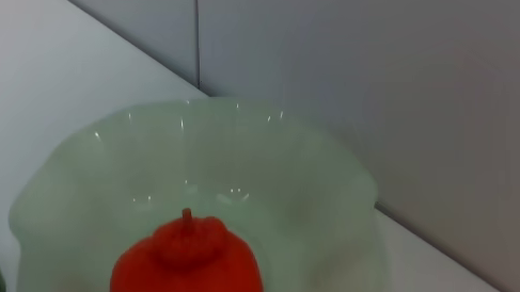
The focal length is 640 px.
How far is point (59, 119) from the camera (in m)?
0.519
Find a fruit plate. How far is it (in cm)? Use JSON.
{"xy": [238, 161], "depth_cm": 44.1}
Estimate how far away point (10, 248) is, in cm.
43.1
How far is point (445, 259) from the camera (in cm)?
41.5
